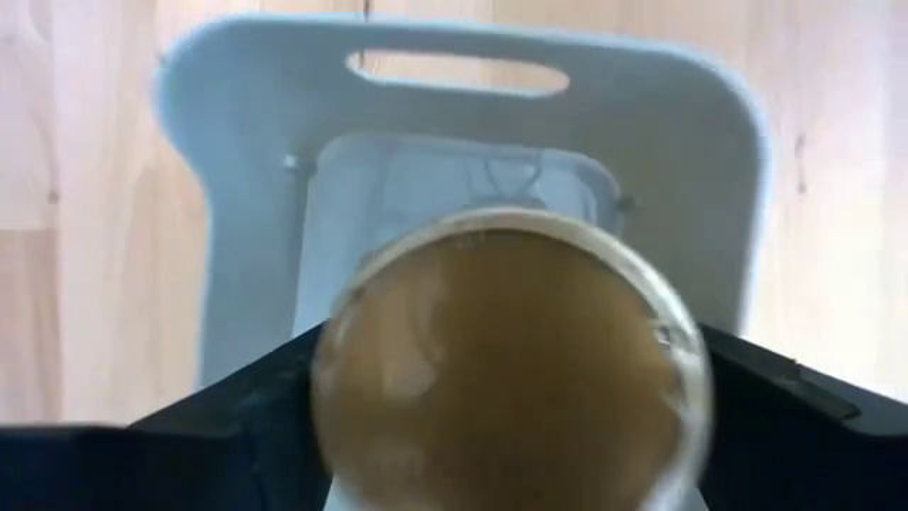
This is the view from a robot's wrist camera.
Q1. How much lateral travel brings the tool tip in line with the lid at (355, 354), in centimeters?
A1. left by 2.6cm

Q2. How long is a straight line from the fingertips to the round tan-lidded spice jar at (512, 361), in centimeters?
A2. 4.1cm

